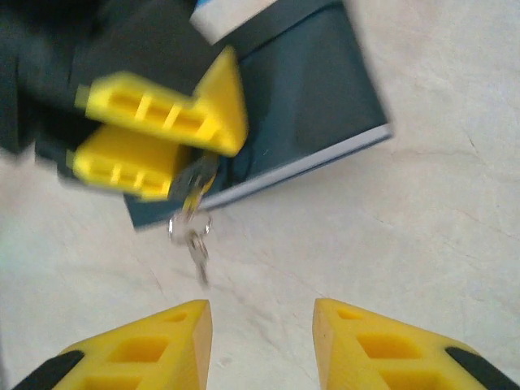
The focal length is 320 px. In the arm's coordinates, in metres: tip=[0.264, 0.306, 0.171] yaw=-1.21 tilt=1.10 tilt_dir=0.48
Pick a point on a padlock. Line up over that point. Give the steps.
Padlock: at (197, 172)
Where the gripper would land: (312, 379)
Offset right in the image ≈ -0.028 m
Offset up in the image ≈ 0.064 m
Image right, in the arm's axes = (cos(yaw), sin(yaw)) = (cos(-1.21), sin(-1.21)) = (0.353, -0.936)
Image up, in the arm's axes = (-sin(yaw), cos(yaw)) = (0.936, 0.353)
Move = offset right × image right + offset up × image up = -0.028 × (0.353, -0.936) + 0.064 × (0.936, 0.353) = (0.050, 0.049) m
Goal = tip + move = (0.264, 0.306) + (0.050, 0.049) = (0.314, 0.355) m
Distance to move = √(0.050² + 0.049²) = 0.070 m
Lined up before the move (within 0.02 m)? 0.070 ≥ 0.02, so no
